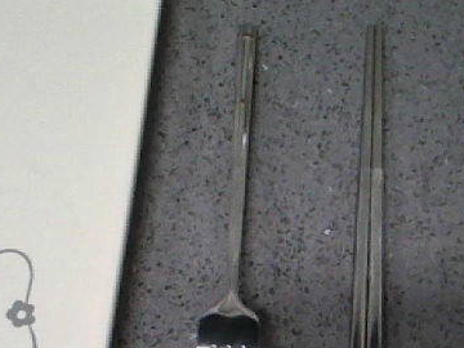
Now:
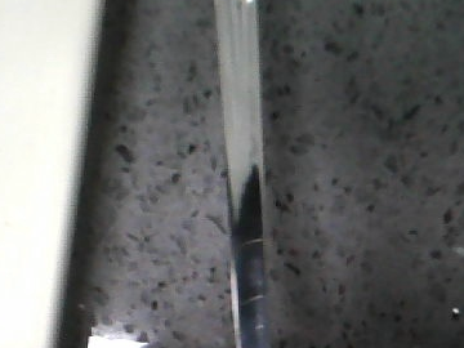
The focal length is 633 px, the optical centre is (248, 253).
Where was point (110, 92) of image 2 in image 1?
[154, 107]
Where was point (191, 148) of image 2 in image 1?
[193, 127]
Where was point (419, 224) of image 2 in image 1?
[305, 149]
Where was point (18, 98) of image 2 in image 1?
[112, 113]
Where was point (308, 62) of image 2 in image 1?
[245, 87]
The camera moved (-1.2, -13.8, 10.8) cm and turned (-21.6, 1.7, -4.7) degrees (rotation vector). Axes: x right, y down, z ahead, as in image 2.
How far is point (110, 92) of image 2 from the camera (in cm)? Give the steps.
In image 1: (154, 107)
Lens distortion: small
Corrected for the turn = (154, 107) rotated by (21.6, -1.7, 4.7) degrees = (141, -195)
Disparity in y = -195 − 92 = -287 px
Pixels from centre = -195 − 253 = -448 px
Depth = (focal length × move down − pixels from centre × move ahead) ÷ disparity = (633 × (-13.8) − (-448) × 10.8) ÷ (-287) = (-8735.4 − (-4838.4)) ÷ (-287) = -3897 ÷ (-287) = 13.6 cm
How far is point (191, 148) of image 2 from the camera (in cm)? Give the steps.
In image 1: (193, 127)
Lens distortion: small
Corrected for the turn = (193, 127) rotated by (21.6, -1.7, 4.7) degrees = (186, -163)
Disparity in y = -163 − 148 = -311 px
Pixels from centre = -163 − 253 = -416 px
Depth = (focal length × move down − pixels from centre × move ahead) ÷ disparity = (633 × (-13.8) − (-416) × 10.8) ÷ (-311) = (-8735.4 − (-4492.8)) ÷ (-311) = -4242.6 ÷ (-311) = 13.6 cm
